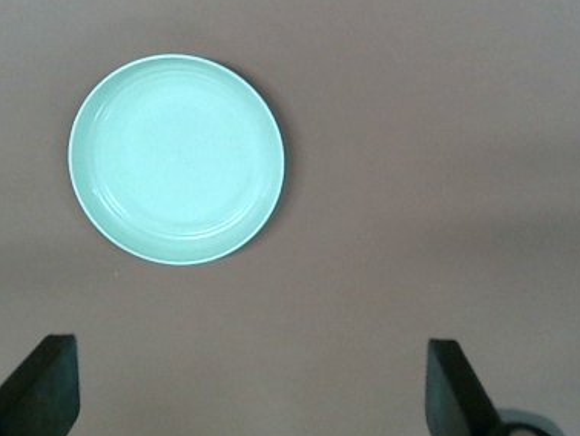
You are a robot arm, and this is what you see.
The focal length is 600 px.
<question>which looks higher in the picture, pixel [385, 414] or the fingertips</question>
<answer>the fingertips</answer>
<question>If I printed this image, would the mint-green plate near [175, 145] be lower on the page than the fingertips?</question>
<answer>no</answer>
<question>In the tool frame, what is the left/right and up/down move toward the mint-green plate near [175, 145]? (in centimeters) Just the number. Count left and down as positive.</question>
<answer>[10.0, -0.5]</answer>
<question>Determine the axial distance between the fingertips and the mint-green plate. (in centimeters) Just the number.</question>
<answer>40.4</answer>
